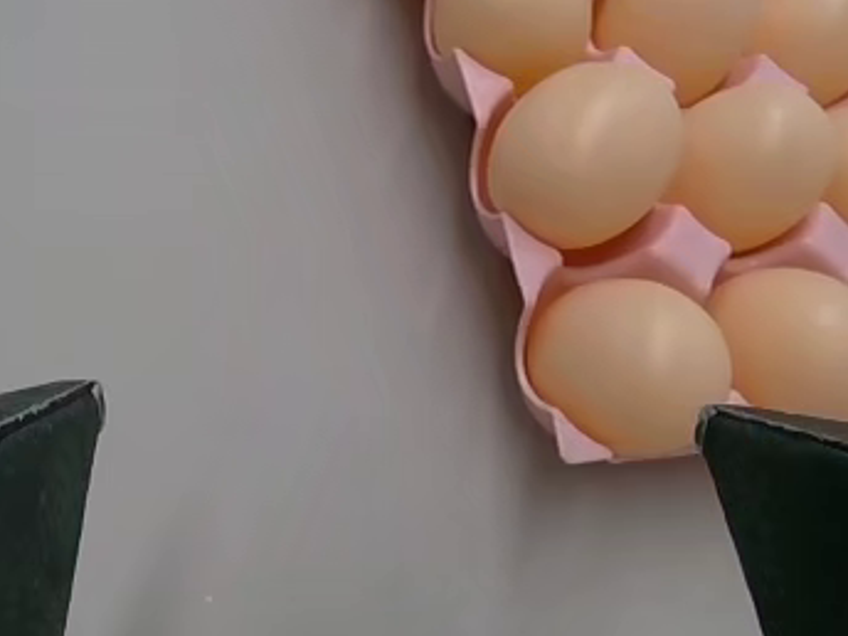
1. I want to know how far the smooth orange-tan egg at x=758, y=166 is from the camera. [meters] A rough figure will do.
~0.23 meters
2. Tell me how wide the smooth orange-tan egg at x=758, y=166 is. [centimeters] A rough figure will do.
~4 centimeters
